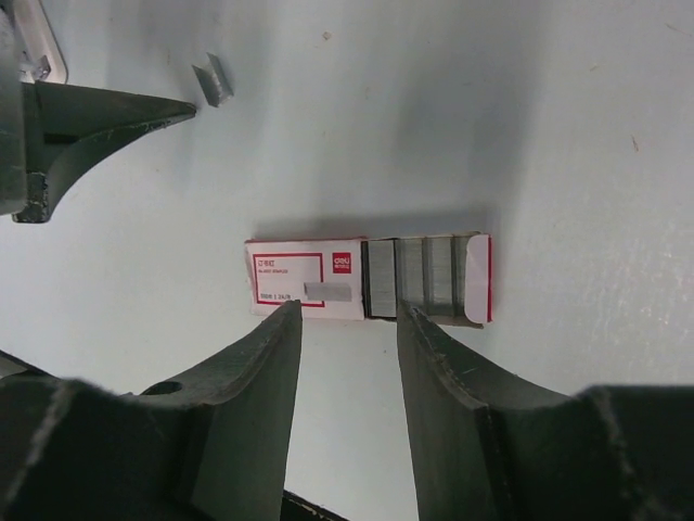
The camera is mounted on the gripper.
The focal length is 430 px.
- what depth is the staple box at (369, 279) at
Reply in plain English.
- The staple box at (369, 279) sits 0.199 metres from the camera.
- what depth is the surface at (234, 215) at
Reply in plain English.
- The surface at (234, 215) sits 0.240 metres from the camera.
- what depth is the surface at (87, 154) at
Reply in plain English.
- The surface at (87, 154) sits 0.180 metres from the camera.
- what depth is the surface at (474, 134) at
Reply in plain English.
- The surface at (474, 134) sits 0.181 metres from the camera.
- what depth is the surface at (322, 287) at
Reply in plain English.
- The surface at (322, 287) sits 0.207 metres from the camera.
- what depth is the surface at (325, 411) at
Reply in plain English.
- The surface at (325, 411) sits 0.227 metres from the camera.
